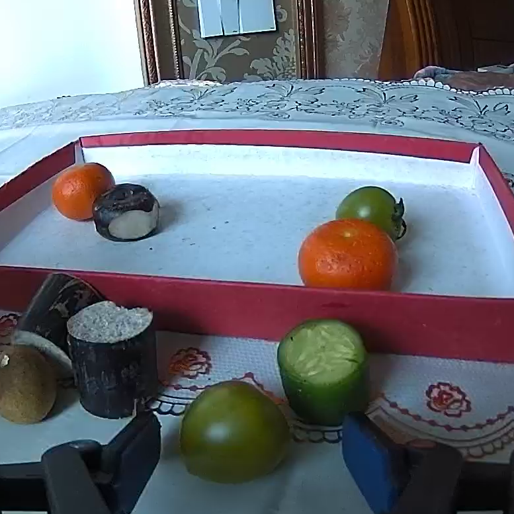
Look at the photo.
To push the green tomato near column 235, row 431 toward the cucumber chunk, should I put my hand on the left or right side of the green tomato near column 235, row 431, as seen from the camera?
left
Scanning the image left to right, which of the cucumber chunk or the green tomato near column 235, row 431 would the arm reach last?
the cucumber chunk
